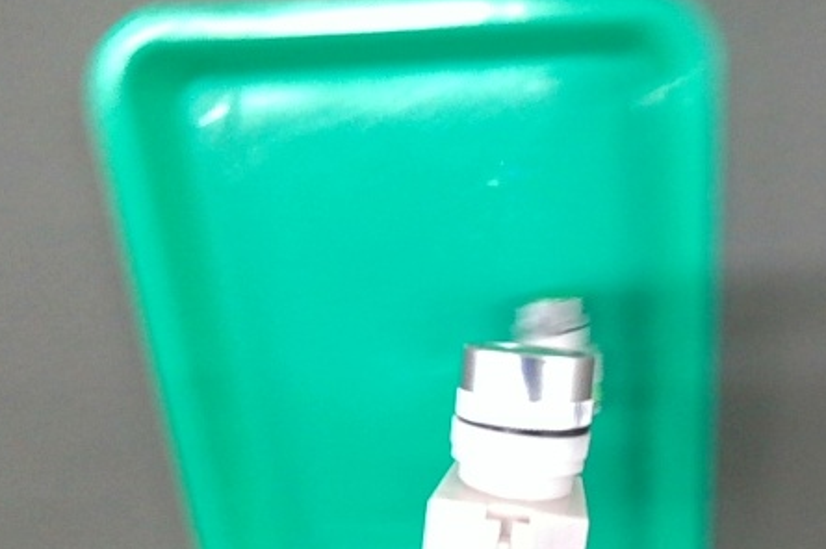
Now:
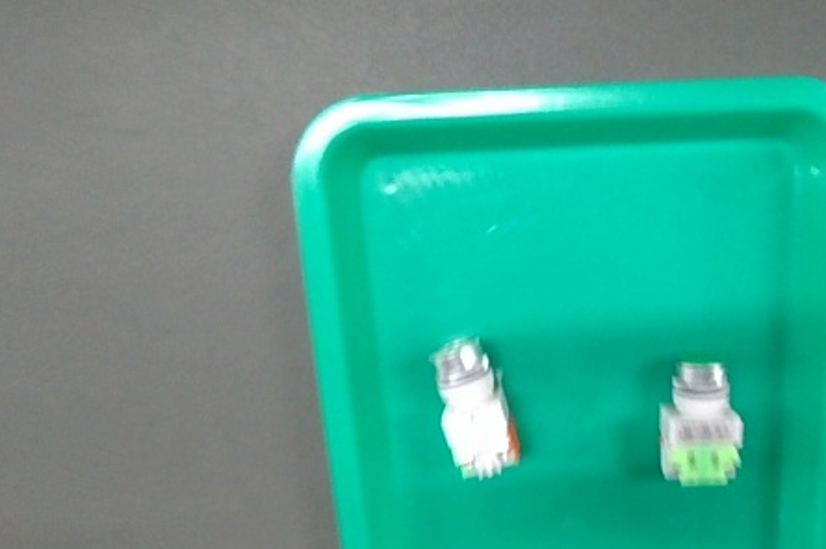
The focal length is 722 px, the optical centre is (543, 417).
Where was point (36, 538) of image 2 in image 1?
out of view
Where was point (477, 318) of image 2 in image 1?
[316, 255]
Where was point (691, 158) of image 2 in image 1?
[536, 79]
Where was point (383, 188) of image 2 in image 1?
[204, 112]
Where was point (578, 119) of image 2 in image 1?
[401, 34]
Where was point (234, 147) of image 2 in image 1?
[36, 64]
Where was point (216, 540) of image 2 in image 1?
[63, 489]
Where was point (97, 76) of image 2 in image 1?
out of view
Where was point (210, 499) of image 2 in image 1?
[52, 447]
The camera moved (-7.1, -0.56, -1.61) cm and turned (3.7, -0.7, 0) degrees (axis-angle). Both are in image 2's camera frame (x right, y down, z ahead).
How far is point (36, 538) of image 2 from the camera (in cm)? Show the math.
Match in image 1: out of view, so can't triangulate
Depth by eye ≈ 39.8 cm
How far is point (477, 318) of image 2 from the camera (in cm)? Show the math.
Match in image 1: (316, 255)
Lens distortion: small
Corrected for the turn = (316, 255) rotated by (-3.7, 0.7, 0) degrees = (328, 304)
Parallax in x = 328 - 477 = -149 px
Pixels from centre = 328 - 543 = -215 px
Depth = (focal length · move right - pixels from centre · move ahead) / parallax = (722 · (-7.1) - (-215) · (-1.61)) / (-149) = (-5126.2 - 346.15) / (-149) = -5472.35 / (-149) = 36.7 cm
